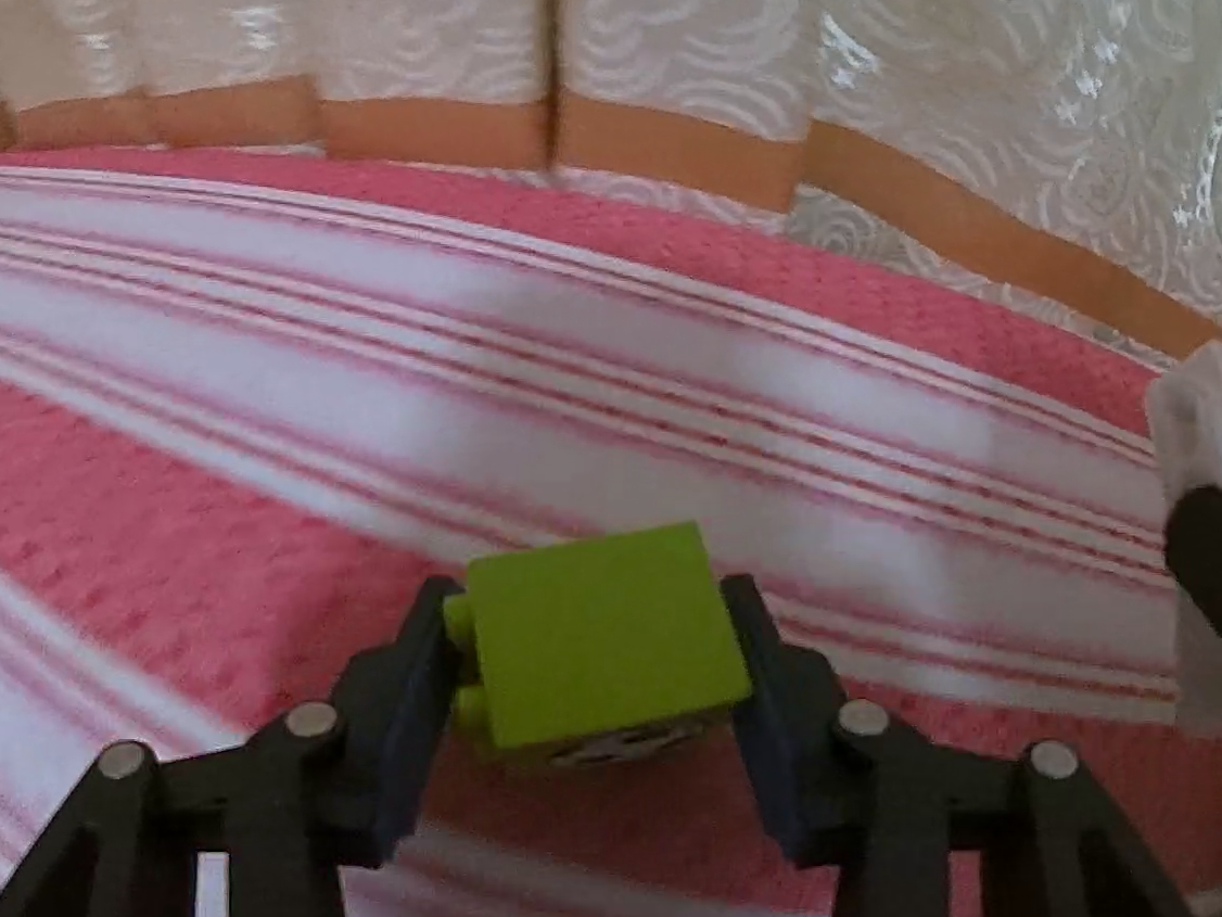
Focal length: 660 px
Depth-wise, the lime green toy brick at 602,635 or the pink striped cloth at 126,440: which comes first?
Closer: the lime green toy brick
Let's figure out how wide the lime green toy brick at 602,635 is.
3.8 cm or so.
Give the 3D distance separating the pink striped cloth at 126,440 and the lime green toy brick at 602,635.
It's about 13.7 cm.
